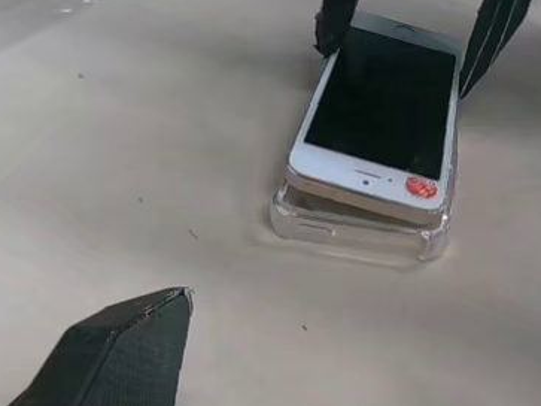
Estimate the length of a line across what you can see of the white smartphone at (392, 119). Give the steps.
Physical size ≈ 5.6 cm
Opposite edges: (313, 96), (455, 137)
Size in the image = √((455 - 313)² + (137 - 96)²) = 148 px
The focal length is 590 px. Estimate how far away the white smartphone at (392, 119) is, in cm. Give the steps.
Distance = focal length × physical size / size in the image = 590 × 5.6 / 148 = 22.3 cm
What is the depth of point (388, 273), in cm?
18.0
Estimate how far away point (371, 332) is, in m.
0.16
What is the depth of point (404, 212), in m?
0.19
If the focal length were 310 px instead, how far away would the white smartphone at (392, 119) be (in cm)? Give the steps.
Distance = focal length × physical size / size in the image = 310 × 5.6 / 148 = 11.7 cm
